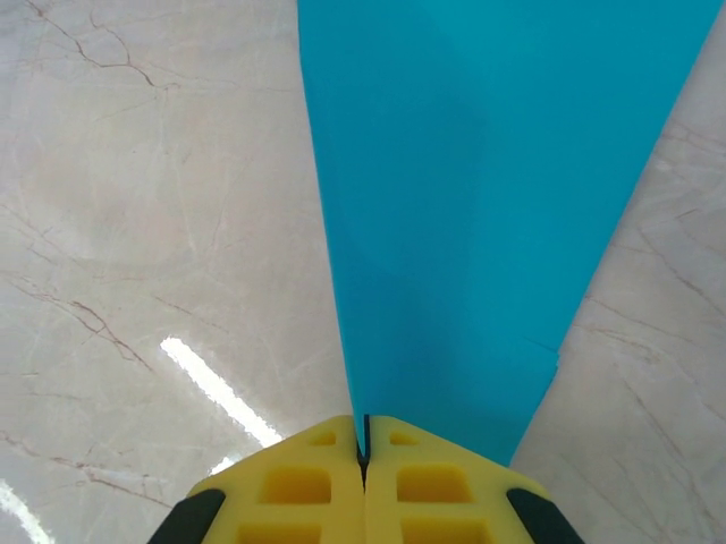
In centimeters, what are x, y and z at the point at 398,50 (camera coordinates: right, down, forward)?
(1.0, -5.6, 11.2)

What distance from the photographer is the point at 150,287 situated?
119 millimetres

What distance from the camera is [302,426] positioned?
0.345ft

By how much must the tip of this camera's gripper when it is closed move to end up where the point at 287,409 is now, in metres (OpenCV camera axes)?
(-0.018, -0.003, 0.014)

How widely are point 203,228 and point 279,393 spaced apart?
0.157 feet

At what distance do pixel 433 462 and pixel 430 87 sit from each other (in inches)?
3.32

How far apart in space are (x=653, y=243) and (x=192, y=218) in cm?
11.1

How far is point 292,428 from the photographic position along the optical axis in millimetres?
105

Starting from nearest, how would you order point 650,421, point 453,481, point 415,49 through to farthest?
1. point 453,481
2. point 650,421
3. point 415,49

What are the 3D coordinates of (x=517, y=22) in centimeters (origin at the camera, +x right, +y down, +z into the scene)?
(3.8, -6.0, 10.6)

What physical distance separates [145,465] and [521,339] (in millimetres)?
97

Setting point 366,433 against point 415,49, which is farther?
point 415,49

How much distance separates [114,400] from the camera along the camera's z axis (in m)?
0.12

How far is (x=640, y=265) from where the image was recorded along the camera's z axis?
0.10m

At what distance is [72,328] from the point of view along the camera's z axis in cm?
12.2

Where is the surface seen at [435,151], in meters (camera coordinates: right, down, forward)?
(0.018, -0.029, 0.106)

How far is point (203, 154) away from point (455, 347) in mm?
84

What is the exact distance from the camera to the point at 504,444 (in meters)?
0.10

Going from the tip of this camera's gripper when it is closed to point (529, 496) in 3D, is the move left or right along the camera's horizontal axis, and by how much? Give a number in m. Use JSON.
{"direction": "right", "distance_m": 0.022}

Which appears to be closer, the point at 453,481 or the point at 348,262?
the point at 453,481

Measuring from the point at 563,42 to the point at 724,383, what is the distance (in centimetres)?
8.1

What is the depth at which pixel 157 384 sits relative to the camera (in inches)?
4.50

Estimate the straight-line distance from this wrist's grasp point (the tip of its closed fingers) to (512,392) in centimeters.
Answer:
3.3

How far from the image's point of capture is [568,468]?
0.303 ft

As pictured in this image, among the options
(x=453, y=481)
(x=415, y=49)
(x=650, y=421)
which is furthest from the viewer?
(x=415, y=49)

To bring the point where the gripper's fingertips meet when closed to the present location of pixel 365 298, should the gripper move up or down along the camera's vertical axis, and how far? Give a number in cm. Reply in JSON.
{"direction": "up", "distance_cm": 2.9}

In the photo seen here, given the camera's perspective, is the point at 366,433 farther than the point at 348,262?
No
